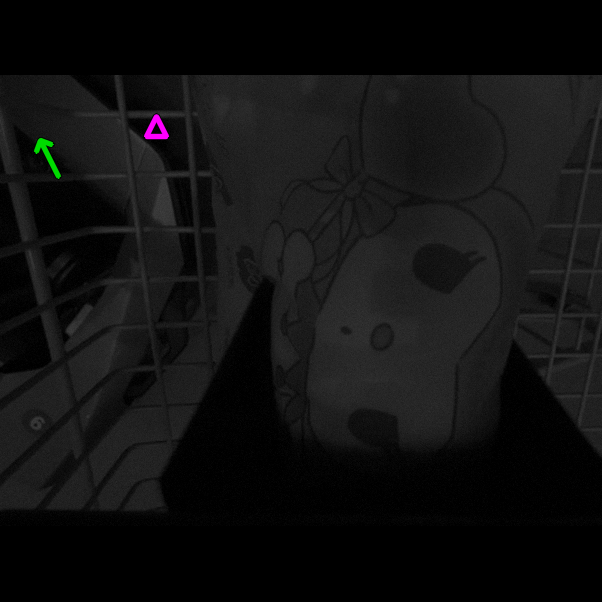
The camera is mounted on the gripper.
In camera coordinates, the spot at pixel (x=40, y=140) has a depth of 57.7 cm.
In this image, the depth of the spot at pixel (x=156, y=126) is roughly 62.8 cm.
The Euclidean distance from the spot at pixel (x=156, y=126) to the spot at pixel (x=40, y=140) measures 15.0 cm.
